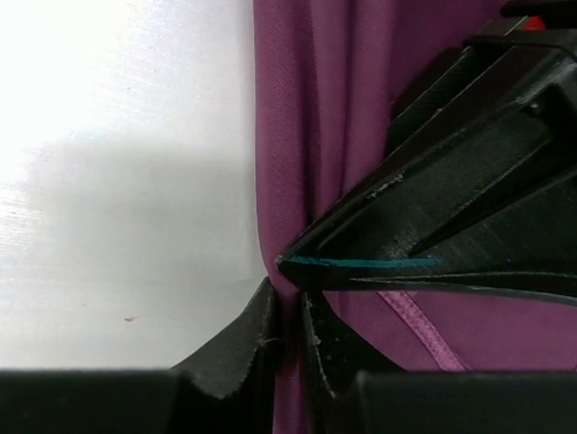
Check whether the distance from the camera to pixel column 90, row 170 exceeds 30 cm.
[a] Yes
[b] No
[b] No
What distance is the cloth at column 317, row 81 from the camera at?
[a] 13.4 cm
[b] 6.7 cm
[a] 13.4 cm
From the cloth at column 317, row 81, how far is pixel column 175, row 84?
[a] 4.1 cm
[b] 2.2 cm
[a] 4.1 cm
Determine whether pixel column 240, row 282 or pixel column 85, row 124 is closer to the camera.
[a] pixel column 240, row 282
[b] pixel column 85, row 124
[b] pixel column 85, row 124
